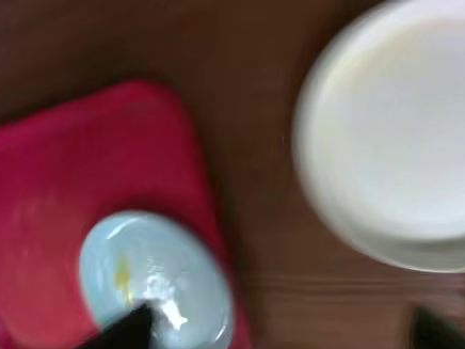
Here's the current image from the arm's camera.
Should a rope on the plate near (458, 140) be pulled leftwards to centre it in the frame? yes
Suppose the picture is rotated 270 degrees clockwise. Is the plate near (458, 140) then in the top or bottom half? top
